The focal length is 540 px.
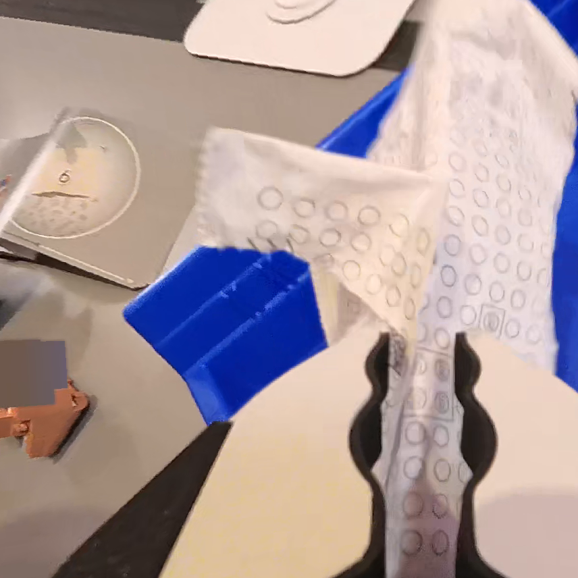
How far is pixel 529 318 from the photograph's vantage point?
5.79 inches

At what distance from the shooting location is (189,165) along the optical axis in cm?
48.7

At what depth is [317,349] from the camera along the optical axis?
0.339 meters

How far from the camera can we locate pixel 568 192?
0.968 ft

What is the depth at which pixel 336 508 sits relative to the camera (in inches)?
2.98

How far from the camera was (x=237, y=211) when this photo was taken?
142 mm

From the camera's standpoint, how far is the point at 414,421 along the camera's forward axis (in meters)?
0.128
